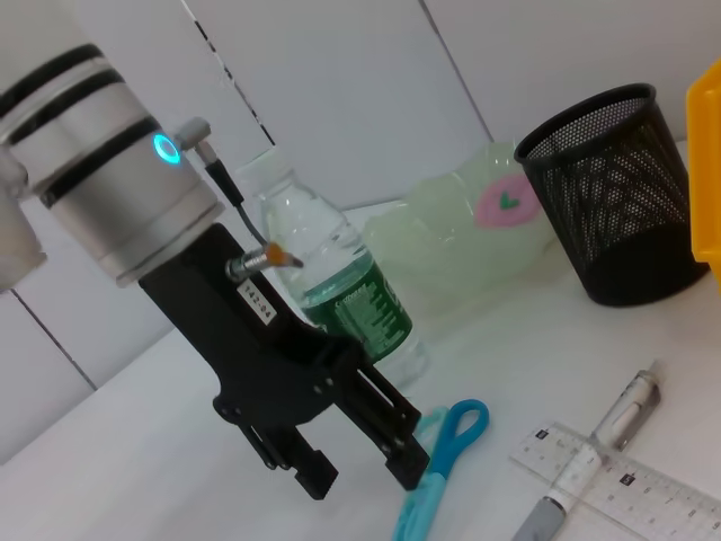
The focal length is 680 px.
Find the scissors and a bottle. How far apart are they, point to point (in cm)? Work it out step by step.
Scissors: pixel (419, 510), depth ≈ 32.9 cm
Bottle: pixel (341, 292), depth ≈ 42.6 cm
Gap across the image ≈ 10.9 cm
Depth gap = 42.6 - 32.9 = 9.7 cm
Total distance = sqrt(gap across the image^2 + depth gap^2) = sqrt(10.9^2 + 9.7^2) = 14.6 cm
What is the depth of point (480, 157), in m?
0.64
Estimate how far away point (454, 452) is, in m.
0.36
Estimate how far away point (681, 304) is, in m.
0.37
